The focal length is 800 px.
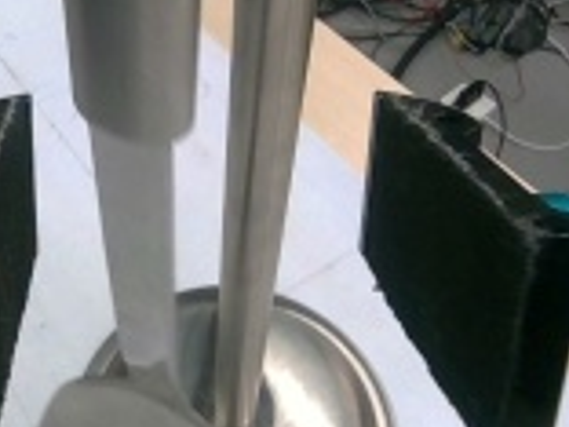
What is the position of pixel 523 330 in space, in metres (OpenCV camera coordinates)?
(0.020, 0.010, 0.077)

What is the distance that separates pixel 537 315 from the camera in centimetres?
7.6

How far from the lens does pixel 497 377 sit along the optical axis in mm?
81

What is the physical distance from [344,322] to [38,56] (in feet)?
0.893

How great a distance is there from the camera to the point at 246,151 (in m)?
0.224

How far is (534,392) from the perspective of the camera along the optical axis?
0.080m

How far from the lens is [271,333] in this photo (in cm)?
40.9

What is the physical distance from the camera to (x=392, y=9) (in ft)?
5.443

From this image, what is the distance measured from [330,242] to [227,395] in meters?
0.133

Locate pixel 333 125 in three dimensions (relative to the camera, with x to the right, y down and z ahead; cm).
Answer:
(2.9, -5.6, 51.5)

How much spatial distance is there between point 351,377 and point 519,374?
32.7cm

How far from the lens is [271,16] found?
190 millimetres

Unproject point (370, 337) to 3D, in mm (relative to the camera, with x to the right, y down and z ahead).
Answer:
(40, 61, 421)

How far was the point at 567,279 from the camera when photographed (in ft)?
0.245

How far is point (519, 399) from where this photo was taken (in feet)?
0.265
